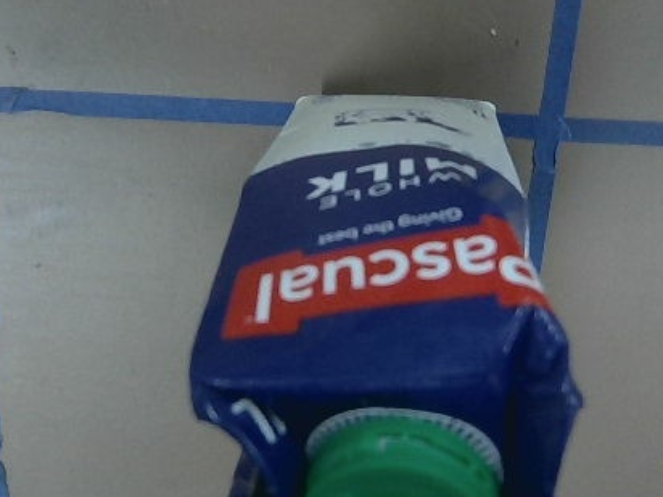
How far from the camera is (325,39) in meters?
0.289

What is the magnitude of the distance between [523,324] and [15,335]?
0.282 m

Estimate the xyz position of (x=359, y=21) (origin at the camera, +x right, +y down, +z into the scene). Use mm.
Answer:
(11, -88, 286)

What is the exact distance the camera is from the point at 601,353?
0.339m

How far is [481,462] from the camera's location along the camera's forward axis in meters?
0.116

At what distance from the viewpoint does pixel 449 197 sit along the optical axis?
0.487 feet

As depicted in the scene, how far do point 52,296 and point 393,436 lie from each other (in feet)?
0.839

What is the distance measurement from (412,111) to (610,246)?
0.138 meters

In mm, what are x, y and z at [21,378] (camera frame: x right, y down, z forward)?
(-142, 60, 347)

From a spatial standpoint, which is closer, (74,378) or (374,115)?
(374,115)

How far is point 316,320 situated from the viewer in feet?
0.402

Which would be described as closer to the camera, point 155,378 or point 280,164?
point 280,164

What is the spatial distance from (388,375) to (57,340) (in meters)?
0.263

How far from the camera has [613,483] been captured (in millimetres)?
366

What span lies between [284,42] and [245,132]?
40 millimetres

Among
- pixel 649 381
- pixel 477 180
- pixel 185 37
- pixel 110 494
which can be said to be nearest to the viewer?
pixel 477 180

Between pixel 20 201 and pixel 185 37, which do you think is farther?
pixel 20 201

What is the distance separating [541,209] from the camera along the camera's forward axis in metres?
0.315

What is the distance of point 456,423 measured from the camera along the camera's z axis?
116 millimetres

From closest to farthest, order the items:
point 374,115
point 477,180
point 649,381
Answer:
1. point 477,180
2. point 374,115
3. point 649,381

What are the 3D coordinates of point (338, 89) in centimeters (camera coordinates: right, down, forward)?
(0.3, -6.4, 29.6)

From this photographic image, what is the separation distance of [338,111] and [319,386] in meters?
0.130

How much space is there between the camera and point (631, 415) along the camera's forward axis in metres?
0.352
